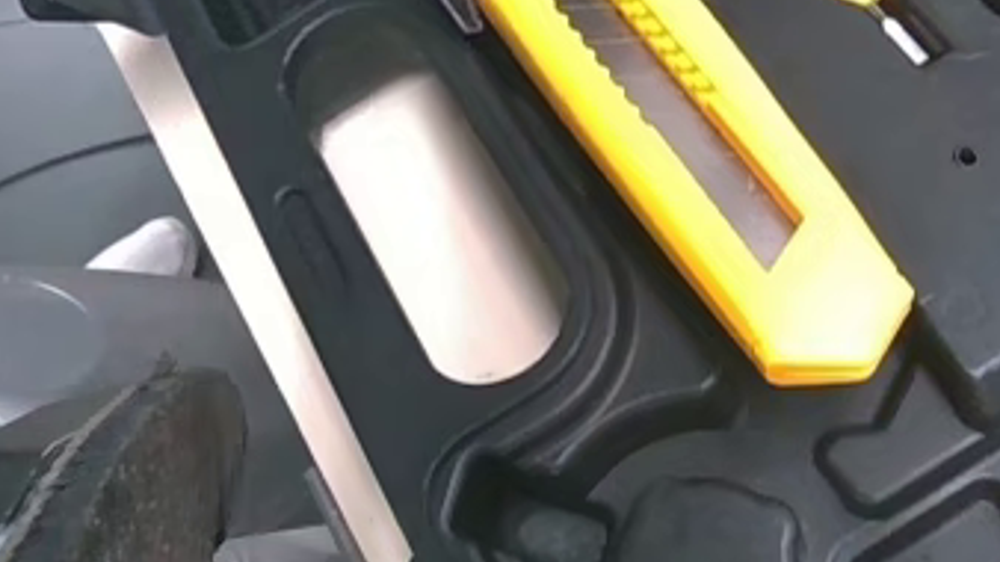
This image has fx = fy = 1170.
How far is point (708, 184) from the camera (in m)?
0.182
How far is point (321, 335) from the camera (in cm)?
18.1
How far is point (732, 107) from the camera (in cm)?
18.3
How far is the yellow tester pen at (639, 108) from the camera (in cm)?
19.1
